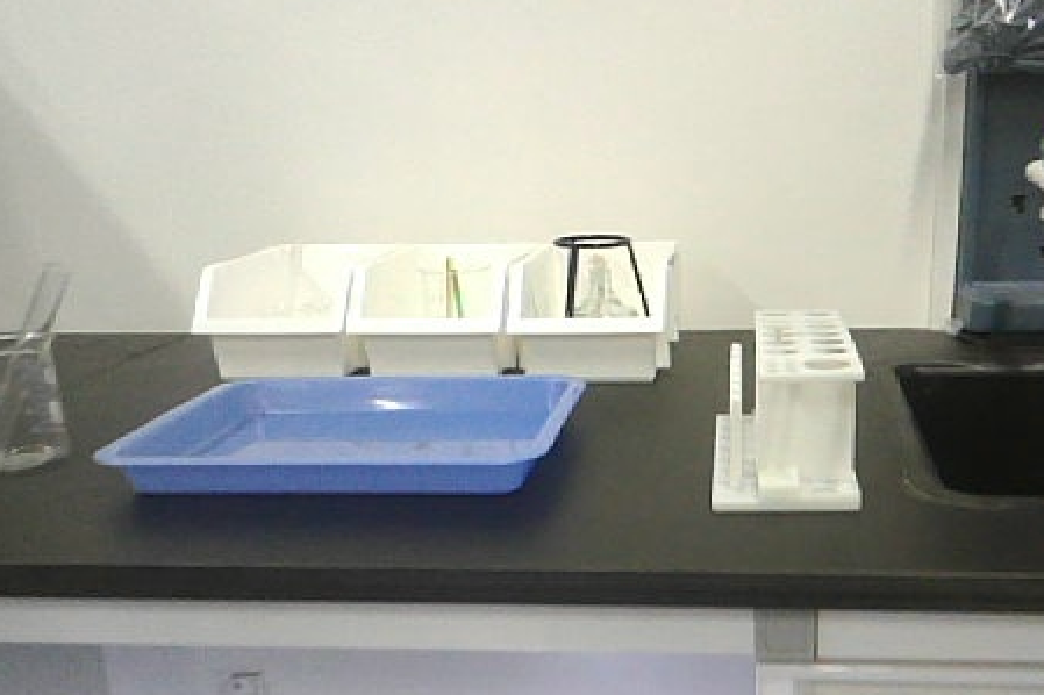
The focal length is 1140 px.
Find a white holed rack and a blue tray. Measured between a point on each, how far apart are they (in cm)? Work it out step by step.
White holed rack: at (782, 459), depth ~ 78.5 cm
Blue tray: at (312, 433), depth ~ 100.6 cm
Gap in the image plane ~ 38.8 cm
Depth gap = 100.6 - 78.5 = 22.1 cm
Straight-line distance = sqrt(gap in the image plane**2 + depth gap**2) = sqrt(38.8**2 + 22.1**2) = 44.7 cm
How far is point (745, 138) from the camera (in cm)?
131.0
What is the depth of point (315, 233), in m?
1.401
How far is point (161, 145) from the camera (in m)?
1.386
